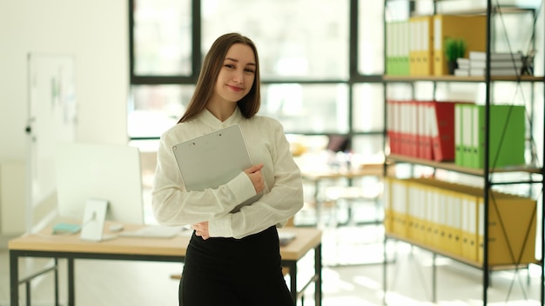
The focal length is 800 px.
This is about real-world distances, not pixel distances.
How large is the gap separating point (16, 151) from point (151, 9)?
1.97 m

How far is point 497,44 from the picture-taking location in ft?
23.4

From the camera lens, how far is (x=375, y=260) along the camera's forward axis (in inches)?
265

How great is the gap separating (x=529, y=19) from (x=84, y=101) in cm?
411

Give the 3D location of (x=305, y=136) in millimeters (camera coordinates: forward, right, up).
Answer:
(8328, 339, 167)

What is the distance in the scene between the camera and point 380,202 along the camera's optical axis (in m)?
8.52

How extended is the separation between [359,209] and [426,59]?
3.74 m

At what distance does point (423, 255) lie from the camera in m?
6.93

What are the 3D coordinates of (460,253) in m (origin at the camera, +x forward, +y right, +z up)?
(4.64, 1.09, -0.58)

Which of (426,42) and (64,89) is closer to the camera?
(426,42)

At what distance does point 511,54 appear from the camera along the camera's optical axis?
4.34m

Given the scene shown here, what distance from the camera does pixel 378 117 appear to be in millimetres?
8539

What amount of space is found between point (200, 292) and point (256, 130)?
58 centimetres

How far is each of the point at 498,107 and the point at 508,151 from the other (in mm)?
257

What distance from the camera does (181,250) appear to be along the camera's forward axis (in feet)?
11.9

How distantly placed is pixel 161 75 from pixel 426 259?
3.18 m

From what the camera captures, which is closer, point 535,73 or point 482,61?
point 482,61

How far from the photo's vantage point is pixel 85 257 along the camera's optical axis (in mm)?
3729

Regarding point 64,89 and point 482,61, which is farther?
point 64,89

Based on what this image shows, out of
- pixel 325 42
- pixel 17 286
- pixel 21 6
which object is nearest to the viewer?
pixel 17 286

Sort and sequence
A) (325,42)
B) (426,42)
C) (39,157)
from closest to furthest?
(426,42) < (39,157) < (325,42)

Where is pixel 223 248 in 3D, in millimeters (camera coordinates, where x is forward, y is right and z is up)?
(2635, -162, -313)

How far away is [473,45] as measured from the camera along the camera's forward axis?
15.8ft
